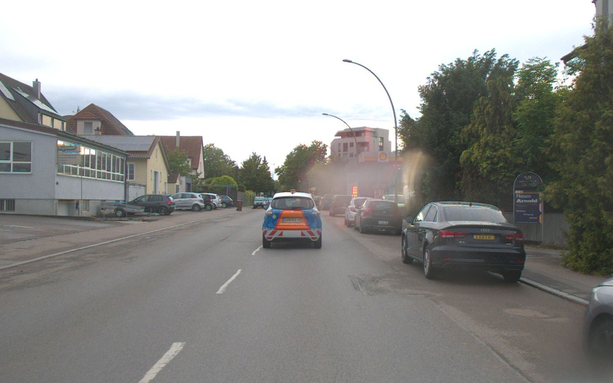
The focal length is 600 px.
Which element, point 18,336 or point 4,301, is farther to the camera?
point 4,301

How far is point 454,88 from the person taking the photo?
24413 millimetres

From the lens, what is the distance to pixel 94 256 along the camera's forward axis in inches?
610

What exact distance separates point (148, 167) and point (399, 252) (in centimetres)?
4019

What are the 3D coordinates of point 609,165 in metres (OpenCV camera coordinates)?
(5.75, -0.47, 11.26)

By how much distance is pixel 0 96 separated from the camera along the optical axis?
53032 millimetres

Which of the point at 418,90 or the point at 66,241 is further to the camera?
the point at 418,90

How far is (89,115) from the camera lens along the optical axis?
72.9m

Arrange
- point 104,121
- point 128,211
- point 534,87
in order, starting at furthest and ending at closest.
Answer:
point 104,121 > point 128,211 > point 534,87

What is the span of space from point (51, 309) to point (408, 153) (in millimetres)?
19236

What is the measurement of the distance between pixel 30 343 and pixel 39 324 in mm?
1089

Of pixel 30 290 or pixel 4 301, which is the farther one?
pixel 30 290

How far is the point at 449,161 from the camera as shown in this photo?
23.5m

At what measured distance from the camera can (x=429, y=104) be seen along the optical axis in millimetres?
25347

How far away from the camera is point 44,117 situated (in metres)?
57.4

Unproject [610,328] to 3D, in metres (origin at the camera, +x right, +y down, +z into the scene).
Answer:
(2.37, 1.01, 4.60)

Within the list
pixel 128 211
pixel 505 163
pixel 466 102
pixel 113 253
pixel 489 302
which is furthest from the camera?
pixel 128 211

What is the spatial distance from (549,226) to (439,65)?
9.22 m

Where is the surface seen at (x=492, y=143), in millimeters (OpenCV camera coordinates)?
(6710, -1658, 21363)

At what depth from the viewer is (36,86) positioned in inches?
2521

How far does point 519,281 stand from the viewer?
430 inches

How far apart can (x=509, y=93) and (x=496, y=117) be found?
95 cm

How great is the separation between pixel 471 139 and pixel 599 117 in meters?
11.4
